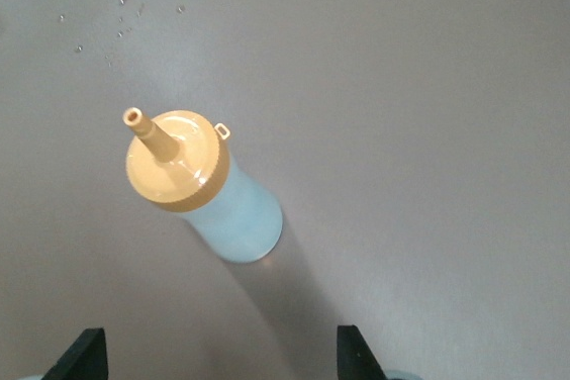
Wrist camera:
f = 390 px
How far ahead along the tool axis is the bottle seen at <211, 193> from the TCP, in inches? about 2.0 in
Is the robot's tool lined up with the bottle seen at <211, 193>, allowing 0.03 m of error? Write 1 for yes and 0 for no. 0
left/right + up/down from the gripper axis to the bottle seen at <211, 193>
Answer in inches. 0.3 in to the left; 2.1 in up
